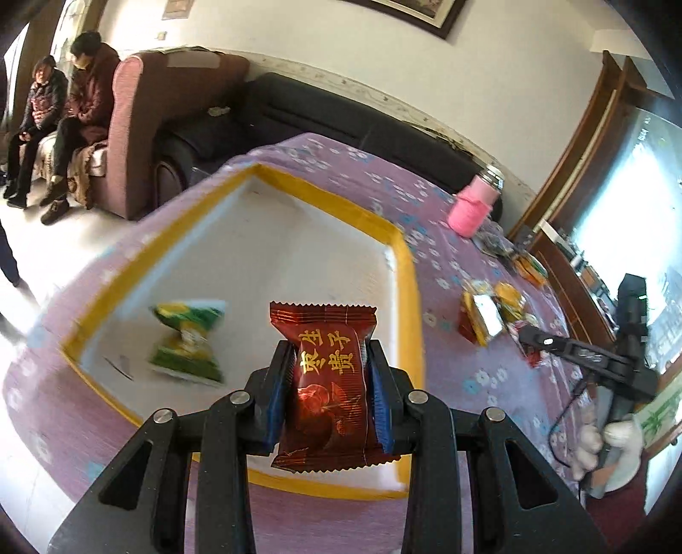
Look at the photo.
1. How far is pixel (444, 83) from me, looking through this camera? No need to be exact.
Approx. 1.23 metres.
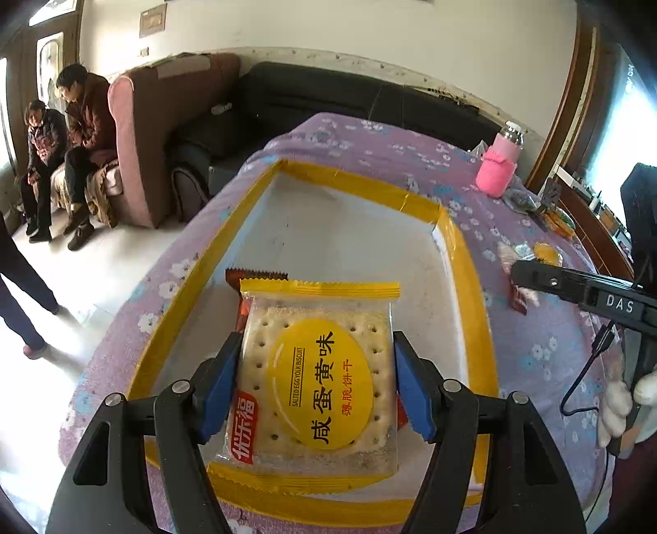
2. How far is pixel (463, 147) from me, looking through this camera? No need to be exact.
Approx. 1.24 metres.
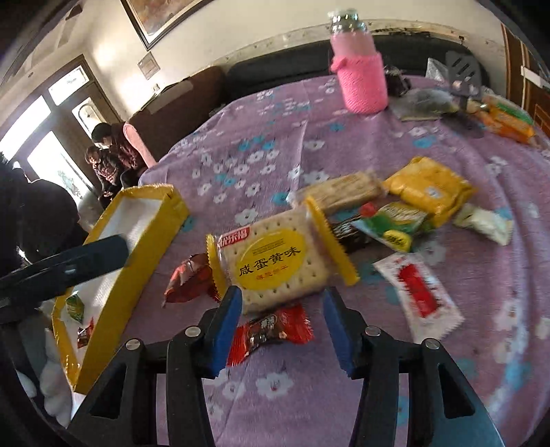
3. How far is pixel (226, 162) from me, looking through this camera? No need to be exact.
Approx. 0.31 metres.
